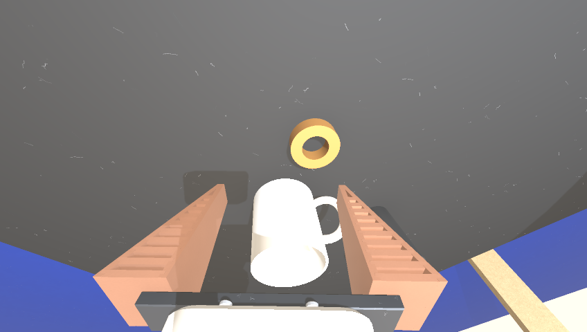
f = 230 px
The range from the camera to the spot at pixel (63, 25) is twenty centimetres.
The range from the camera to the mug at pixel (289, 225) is twenty-five centimetres.
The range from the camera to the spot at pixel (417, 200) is thirty-seven centimetres.
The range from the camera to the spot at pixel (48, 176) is twenty-eight centimetres.
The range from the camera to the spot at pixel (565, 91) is twenty-eight centimetres.
